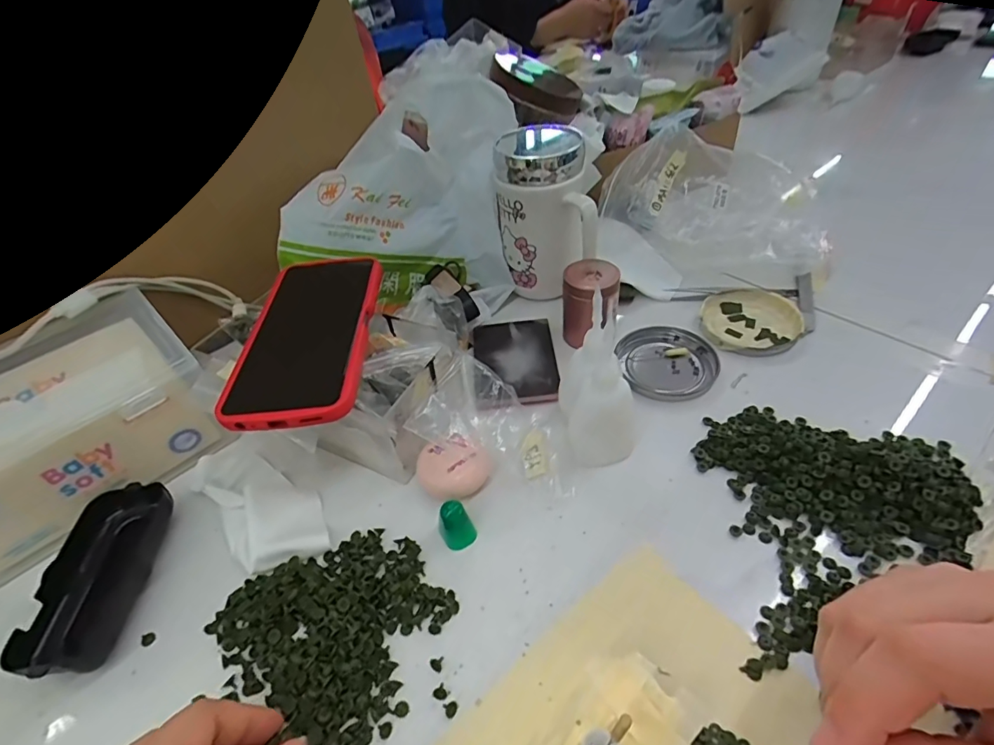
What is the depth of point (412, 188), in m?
0.399
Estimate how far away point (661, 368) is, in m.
0.396
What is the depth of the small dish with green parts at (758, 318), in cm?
42.4
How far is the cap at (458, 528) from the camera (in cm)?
30.0
